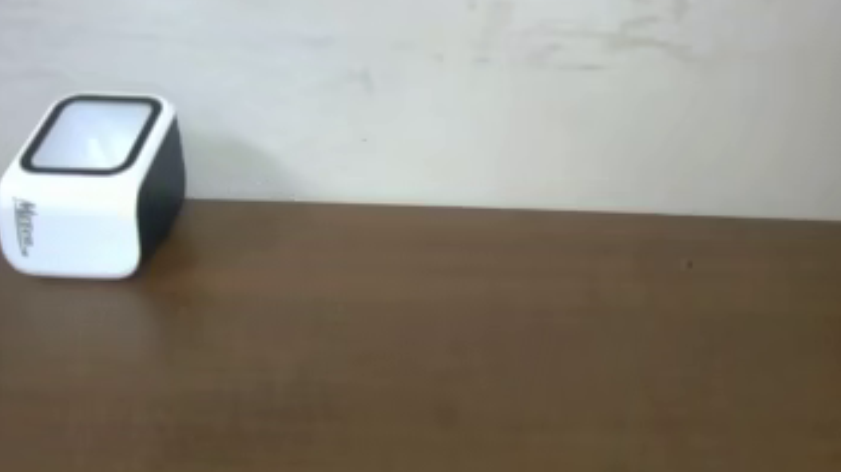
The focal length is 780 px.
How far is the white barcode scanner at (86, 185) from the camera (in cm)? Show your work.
Physical span ≈ 11.4 cm
Edge pixels: (2, 182), (184, 189)
Span in the image = √((184 − 2)² + (189 − 182)²) = 182 px
Distance from the camera = focal length × physical span / span in the image = 780 × 11.4 / 182 = 48.9 cm
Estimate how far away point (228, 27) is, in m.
0.57
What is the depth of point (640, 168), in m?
0.62
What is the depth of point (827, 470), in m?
0.37
